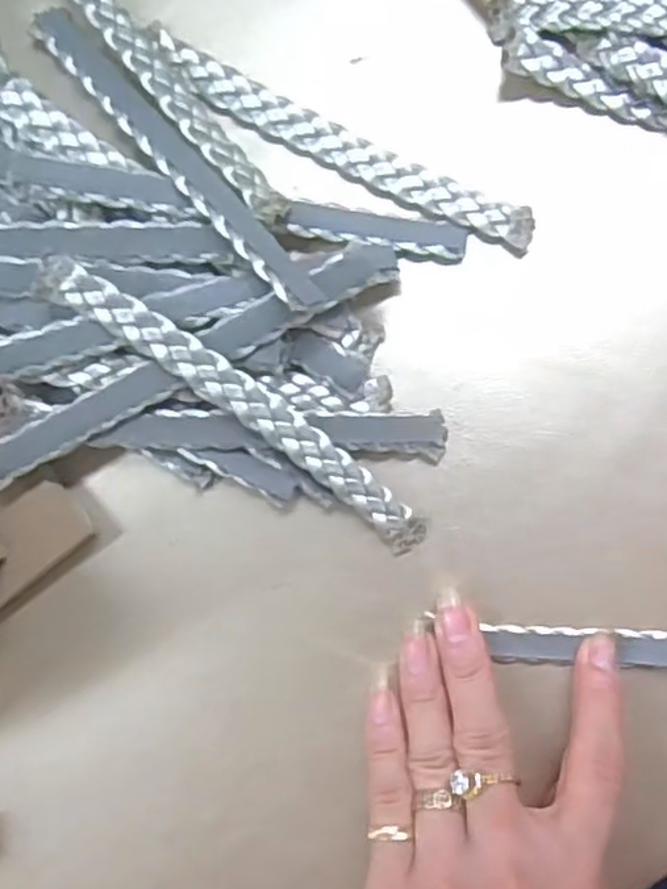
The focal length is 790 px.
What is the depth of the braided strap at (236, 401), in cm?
24.5
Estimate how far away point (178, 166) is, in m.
0.239
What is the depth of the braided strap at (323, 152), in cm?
25.5
